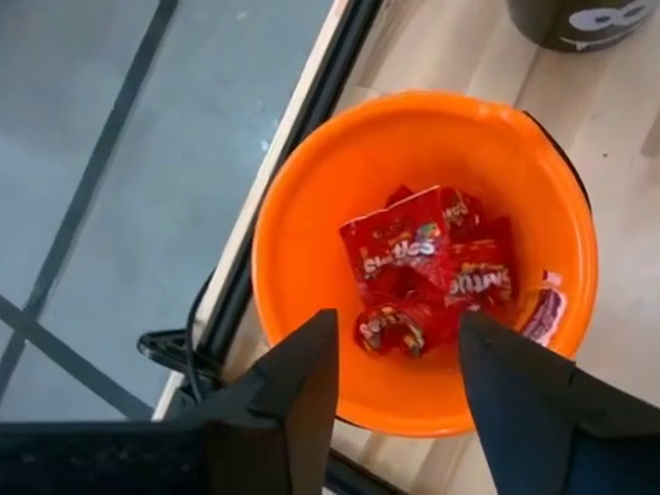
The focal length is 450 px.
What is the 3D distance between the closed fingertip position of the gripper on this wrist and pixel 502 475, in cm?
3.9

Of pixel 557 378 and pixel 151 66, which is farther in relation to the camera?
pixel 151 66

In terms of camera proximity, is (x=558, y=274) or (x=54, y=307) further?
(x=54, y=307)

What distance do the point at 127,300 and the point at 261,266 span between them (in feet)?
4.51

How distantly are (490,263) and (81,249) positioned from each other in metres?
1.58

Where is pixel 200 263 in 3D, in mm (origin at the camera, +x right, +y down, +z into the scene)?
(-390, 48, 1378)

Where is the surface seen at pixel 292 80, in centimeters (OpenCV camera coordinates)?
(-10.9, -49.3, 132.8)

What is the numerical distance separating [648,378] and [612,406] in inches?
11.66

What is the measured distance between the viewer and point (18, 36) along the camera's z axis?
1.76 m

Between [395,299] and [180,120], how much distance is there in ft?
4.46

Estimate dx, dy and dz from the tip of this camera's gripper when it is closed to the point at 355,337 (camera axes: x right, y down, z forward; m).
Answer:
(-0.001, 0.036, 0.170)

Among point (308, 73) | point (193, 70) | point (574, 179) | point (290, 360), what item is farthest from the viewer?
point (193, 70)

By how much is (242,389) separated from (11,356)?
193.2 centimetres

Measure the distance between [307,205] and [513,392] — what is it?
195 mm

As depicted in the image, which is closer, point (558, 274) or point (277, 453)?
point (277, 453)

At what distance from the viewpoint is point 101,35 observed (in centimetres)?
162.4

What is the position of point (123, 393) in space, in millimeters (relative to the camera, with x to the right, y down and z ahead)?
(-648, 461, 1435)

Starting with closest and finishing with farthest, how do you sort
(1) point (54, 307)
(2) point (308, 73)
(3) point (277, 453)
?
(3) point (277, 453) < (2) point (308, 73) < (1) point (54, 307)

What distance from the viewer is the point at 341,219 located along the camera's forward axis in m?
0.29

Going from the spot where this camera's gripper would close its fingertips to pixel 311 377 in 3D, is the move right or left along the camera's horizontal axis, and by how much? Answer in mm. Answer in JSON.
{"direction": "left", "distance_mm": 21}

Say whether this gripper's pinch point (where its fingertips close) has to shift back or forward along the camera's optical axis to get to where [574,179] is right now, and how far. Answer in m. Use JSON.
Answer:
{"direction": "forward", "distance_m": 0.085}

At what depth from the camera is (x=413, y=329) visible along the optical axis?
0.894ft

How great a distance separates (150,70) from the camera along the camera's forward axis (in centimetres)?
153.0

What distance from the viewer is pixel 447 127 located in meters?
0.23

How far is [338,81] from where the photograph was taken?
0.37 metres

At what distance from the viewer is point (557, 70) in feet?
1.05

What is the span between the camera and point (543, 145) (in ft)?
0.64
